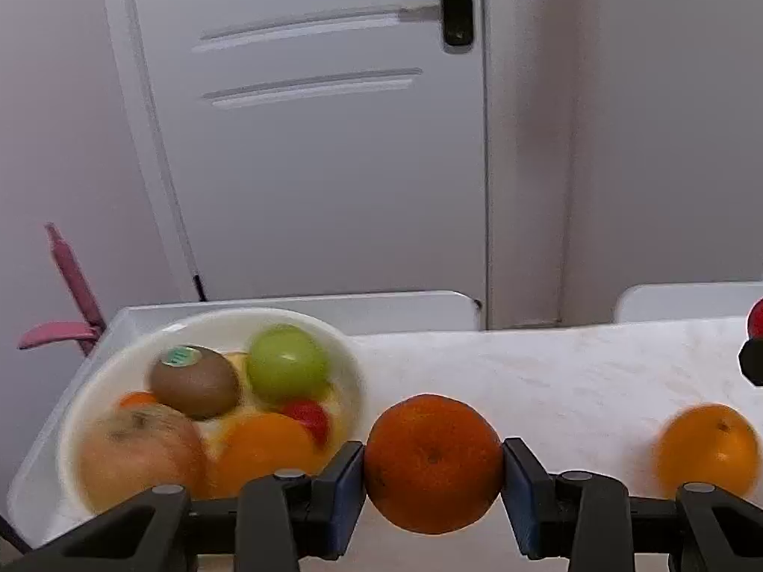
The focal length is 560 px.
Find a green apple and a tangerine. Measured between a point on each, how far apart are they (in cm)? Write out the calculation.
Green apple: at (288, 364), depth ≈ 31.4 cm
Tangerine: at (434, 464), depth ≈ 12.8 cm
Offset in the image plane ≈ 8.5 cm
Depth offset = 31.4 - 12.8 = 18.6 cm
Distance = sqrt(offset in the image plane^2 + depth offset^2) = sqrt(8.5^2 + 18.6^2) = 20.5 cm
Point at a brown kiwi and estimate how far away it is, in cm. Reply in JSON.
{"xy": [195, 381], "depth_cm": 31.9}
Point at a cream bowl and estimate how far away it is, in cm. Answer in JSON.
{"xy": [92, 400], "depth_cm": 31.3}
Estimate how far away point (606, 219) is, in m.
0.979
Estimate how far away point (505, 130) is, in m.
1.160
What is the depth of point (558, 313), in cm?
147.4
